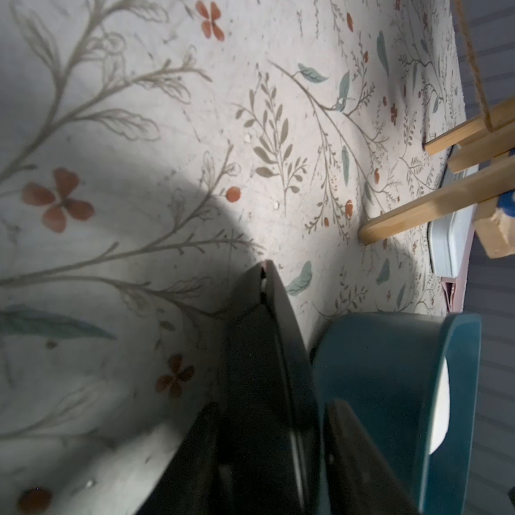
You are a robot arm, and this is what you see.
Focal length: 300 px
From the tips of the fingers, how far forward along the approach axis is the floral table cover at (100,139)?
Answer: about 0.021 metres
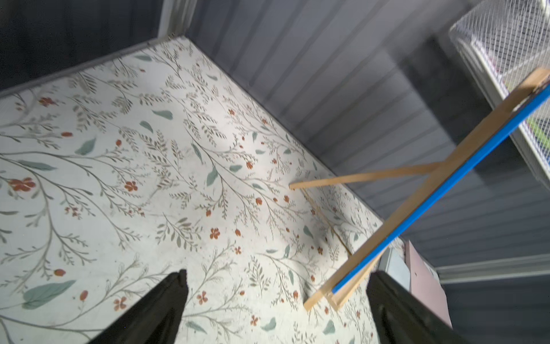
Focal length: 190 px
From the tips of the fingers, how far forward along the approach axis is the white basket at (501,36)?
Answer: about 0.254 metres
